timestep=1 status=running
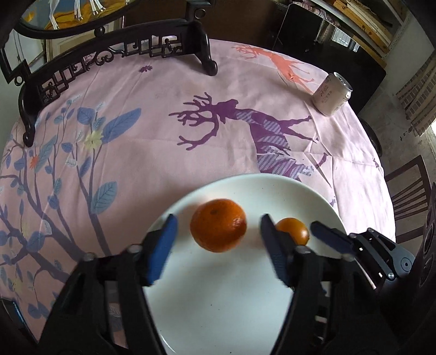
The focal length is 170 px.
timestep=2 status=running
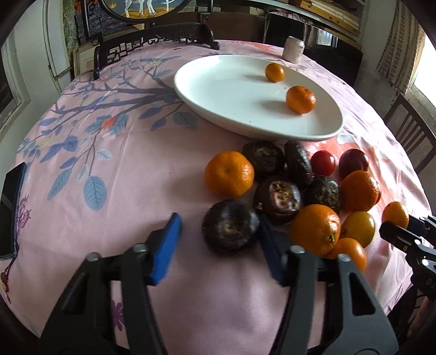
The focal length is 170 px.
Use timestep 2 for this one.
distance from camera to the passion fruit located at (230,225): 10.5 centimeters.
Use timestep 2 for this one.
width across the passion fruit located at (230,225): 3.9 centimeters.
